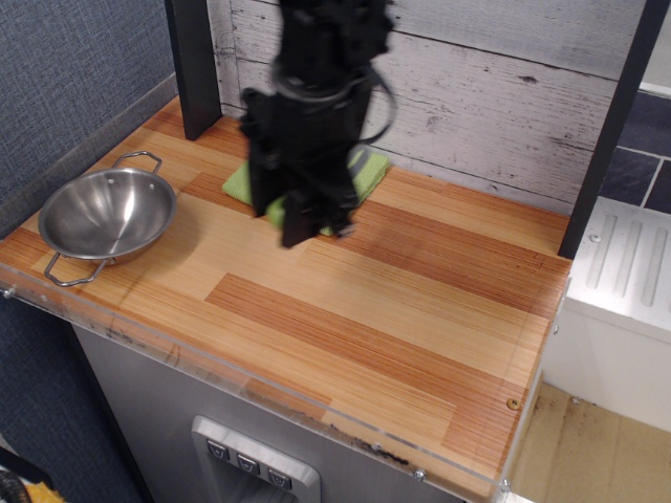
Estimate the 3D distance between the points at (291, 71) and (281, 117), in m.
0.031
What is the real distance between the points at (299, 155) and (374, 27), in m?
0.076
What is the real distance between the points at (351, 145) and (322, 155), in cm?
2.0
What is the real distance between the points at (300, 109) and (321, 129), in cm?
1.9
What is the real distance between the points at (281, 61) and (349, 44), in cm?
4.0
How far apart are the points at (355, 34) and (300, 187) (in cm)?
9.2
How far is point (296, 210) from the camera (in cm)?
35.2
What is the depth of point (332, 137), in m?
0.342
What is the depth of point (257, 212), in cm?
39.6
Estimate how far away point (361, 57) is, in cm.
30.1
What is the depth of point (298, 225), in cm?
35.9
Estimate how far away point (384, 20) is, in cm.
29.8
